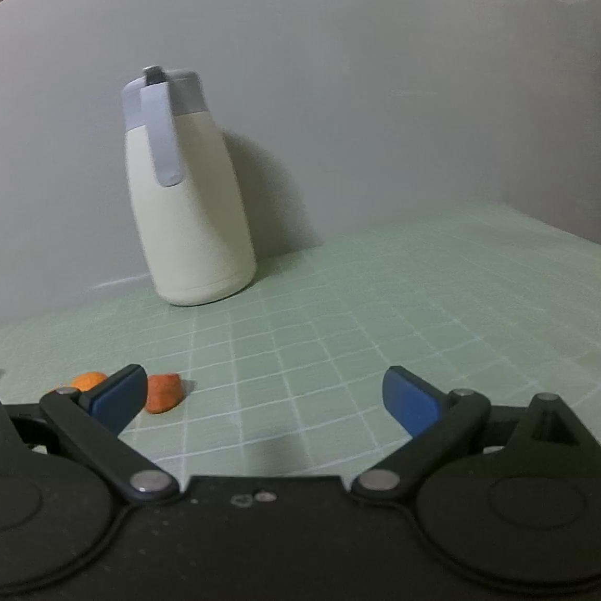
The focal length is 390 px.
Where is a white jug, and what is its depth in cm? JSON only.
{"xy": [187, 207], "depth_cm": 39.4}
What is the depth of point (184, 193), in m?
0.388
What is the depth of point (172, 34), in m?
0.452
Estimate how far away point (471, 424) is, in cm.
7.3
